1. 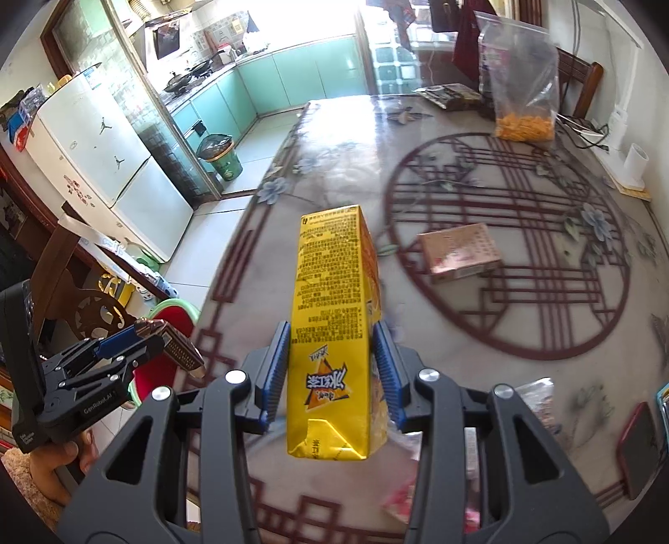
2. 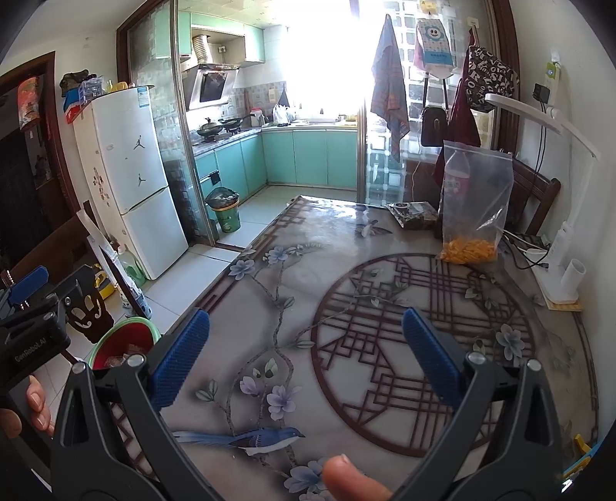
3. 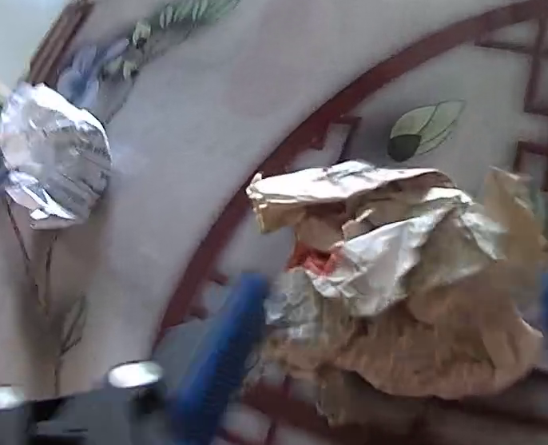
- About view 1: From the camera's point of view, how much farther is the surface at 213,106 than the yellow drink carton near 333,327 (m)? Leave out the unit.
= 1.722
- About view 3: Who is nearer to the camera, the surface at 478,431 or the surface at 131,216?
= surface at 478,431
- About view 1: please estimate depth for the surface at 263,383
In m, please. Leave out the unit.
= 0.076
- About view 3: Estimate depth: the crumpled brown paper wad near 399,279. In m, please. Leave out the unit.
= 0.111
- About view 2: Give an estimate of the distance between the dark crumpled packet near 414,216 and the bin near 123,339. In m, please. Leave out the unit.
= 0.867
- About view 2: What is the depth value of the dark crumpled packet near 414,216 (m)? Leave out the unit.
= 0.589
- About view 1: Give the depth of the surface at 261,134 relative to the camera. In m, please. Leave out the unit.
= 2.277
